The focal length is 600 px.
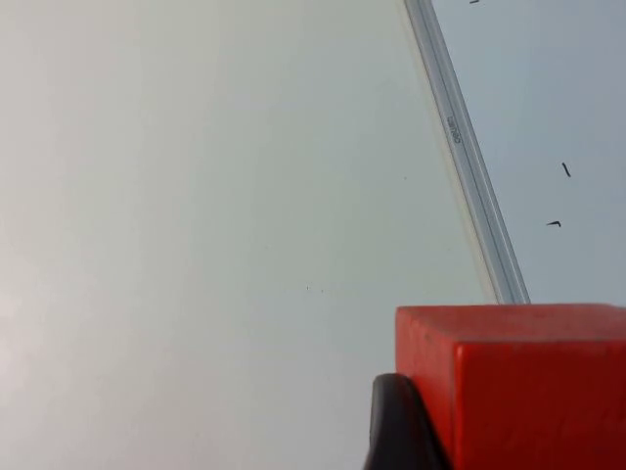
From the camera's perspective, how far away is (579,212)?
1.362 ft

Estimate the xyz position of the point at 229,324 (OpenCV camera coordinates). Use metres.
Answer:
(-0.057, 0.051, 0.390)

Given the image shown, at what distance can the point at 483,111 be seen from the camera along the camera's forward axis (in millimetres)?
443

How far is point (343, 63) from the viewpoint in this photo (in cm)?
46.3

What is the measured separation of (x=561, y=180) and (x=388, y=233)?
0.419 feet

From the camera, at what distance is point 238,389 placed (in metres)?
0.38

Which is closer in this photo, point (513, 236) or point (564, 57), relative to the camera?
point (513, 236)

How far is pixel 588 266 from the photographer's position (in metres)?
0.40

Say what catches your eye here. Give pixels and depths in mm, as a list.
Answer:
- red cube [527, 371]: 93 mm

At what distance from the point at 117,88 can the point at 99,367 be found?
0.21m

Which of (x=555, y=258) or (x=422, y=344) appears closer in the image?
(x=422, y=344)

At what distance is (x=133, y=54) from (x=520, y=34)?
29.9 cm

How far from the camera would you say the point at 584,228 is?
0.41 metres

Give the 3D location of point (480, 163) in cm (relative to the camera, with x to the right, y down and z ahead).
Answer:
(11.7, -5.9, 42.9)

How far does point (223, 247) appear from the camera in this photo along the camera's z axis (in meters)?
0.41

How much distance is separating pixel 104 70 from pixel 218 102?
92mm

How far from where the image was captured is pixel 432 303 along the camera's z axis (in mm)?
396
